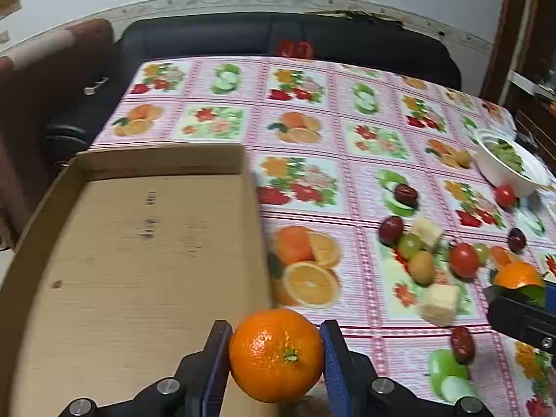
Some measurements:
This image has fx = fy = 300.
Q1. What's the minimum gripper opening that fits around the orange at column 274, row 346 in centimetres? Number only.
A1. 3.3

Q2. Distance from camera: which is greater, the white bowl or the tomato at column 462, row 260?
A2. white bowl

